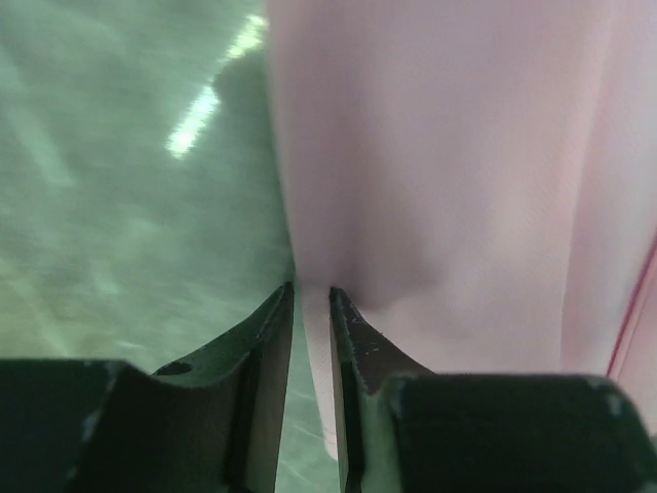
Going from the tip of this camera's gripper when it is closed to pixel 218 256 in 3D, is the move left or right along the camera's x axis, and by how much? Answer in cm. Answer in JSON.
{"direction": "left", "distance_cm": 3.3}

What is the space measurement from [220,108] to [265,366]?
0.251 feet

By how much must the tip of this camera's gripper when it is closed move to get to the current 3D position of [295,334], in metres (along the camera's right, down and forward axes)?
(-0.007, 0.017, 0.014)

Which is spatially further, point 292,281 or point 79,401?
point 292,281

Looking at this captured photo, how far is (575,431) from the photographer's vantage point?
1.21 inches

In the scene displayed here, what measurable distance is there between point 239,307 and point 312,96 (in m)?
0.083

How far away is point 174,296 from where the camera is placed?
152mm

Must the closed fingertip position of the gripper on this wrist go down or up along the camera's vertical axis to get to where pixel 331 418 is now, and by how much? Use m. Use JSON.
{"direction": "down", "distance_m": 0.063}

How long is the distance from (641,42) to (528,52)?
29mm

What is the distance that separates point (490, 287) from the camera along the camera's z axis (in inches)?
5.87

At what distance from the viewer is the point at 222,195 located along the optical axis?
13.1 cm

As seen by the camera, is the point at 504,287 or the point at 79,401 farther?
the point at 504,287

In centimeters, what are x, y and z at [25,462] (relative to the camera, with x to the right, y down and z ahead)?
(-2.2, 1.6, 2.9)

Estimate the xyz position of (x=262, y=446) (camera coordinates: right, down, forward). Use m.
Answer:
(-0.013, 0.039, 0.079)

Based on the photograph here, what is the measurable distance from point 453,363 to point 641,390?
0.087 m

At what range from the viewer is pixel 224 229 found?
138 mm

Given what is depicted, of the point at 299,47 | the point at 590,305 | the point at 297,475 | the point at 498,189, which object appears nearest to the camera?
the point at 299,47

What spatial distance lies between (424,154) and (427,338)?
0.076 meters

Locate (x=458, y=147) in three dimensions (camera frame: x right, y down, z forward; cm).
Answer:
(4.1, -3.2, 12.4)

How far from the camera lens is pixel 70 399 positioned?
0.106ft

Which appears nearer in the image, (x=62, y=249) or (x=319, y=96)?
(x=319, y=96)

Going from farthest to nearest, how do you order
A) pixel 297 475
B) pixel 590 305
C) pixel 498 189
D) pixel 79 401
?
pixel 297 475, pixel 590 305, pixel 498 189, pixel 79 401

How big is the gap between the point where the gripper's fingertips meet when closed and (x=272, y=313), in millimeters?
38

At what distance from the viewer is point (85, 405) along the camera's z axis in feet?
0.105

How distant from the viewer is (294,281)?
5.89 inches

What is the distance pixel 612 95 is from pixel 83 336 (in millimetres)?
204

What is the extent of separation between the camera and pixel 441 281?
14.9 cm
